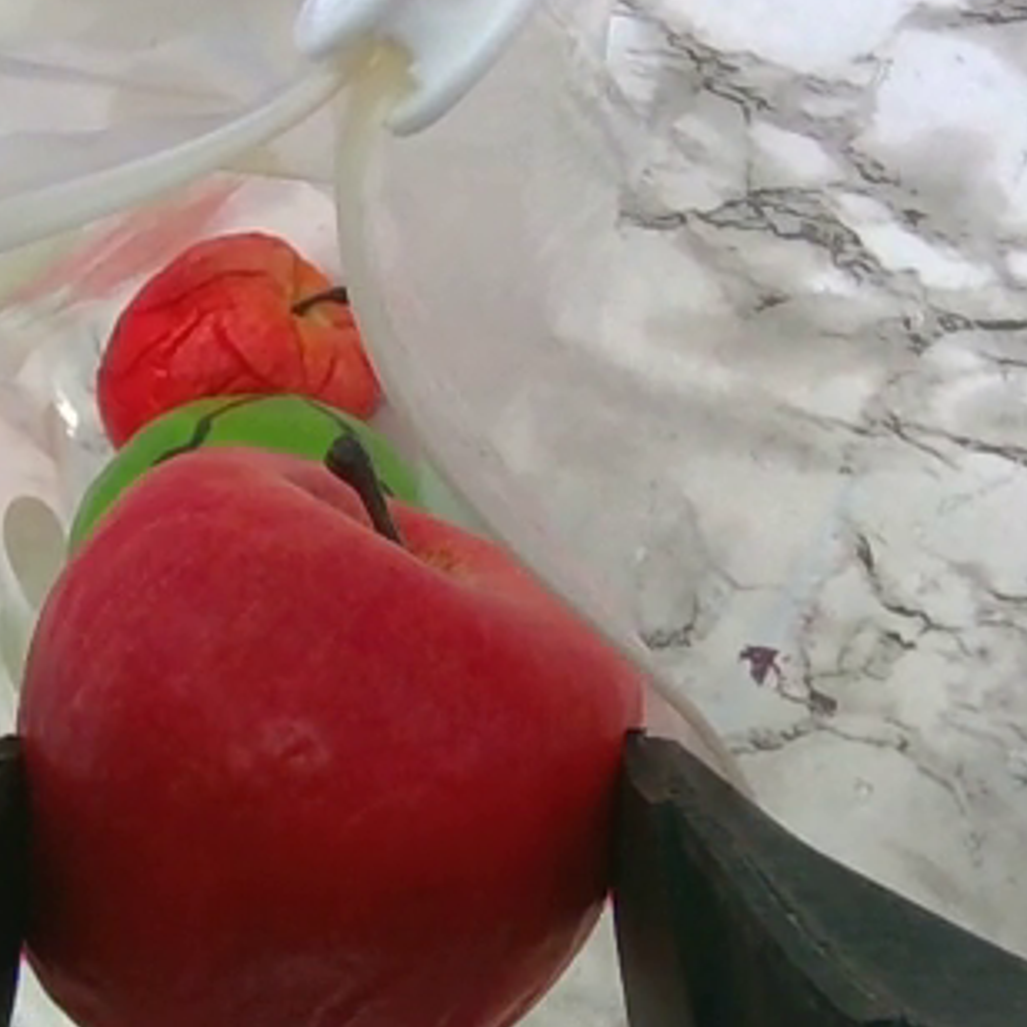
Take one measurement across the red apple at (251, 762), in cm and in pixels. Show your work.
True size: about 6.6 cm
Opposite edges: (41, 618), (560, 975)
Size in the image = sqrt((560 - 41)^2 + (975 - 618)^2) = 630 px
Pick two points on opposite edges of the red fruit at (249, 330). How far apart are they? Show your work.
True size: about 5.7 cm
Opposite edges: (108, 348), (350, 319)
Size in the image = sqrt((350 - 108)^2 + (348 - 319)^2) = 244 px
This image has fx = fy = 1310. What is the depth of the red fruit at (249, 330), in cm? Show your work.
Distance = focal length * true size / size in the image = 1310 * 5.7 / 244 = 30.6 cm
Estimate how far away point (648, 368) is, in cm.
32.3
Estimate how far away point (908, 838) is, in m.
0.30
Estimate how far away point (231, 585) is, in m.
0.12
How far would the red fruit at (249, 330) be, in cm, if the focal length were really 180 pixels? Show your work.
Distance = focal length * true size / size in the image = 180 * 5.7 / 244 = 4.2 cm
